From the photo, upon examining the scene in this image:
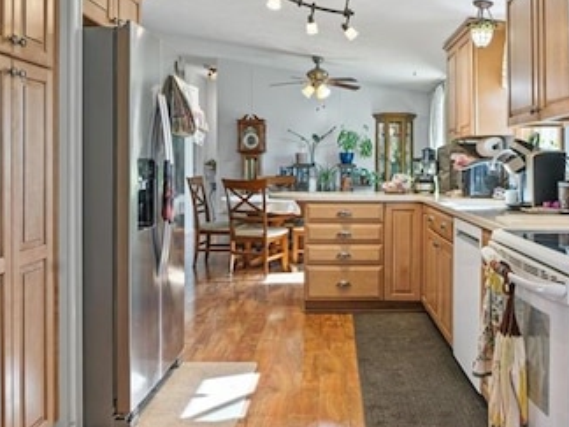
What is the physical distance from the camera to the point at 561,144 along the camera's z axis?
3162mm

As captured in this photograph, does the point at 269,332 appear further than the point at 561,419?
Yes

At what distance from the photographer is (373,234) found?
420 cm

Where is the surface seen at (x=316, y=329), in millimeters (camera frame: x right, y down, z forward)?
(228, 763, 3892)

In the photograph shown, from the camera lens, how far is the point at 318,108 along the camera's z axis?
805 centimetres

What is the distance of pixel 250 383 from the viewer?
2989 mm

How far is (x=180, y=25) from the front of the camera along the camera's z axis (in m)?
5.93

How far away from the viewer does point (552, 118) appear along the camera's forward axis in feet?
8.04

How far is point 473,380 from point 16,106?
7.40 ft

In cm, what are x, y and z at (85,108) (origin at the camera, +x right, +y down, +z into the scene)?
(-82, -44, 245)

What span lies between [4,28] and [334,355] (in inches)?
92.2

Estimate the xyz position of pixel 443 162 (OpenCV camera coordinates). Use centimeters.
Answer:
(135, -43, 475)

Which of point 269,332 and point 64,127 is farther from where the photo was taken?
point 269,332

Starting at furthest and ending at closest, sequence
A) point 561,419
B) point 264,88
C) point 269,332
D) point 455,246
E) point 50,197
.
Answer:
point 264,88
point 269,332
point 455,246
point 50,197
point 561,419

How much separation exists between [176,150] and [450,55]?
9.05 feet

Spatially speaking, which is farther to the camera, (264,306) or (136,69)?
(264,306)

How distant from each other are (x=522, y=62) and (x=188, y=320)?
280 centimetres

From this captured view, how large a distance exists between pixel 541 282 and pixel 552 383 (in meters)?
0.28

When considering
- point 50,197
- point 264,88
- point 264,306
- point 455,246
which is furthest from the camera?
point 264,88

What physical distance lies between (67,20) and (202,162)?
5.35 m

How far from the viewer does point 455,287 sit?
3002mm

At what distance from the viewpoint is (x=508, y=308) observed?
5.75 feet

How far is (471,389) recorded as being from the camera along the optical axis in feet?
9.13
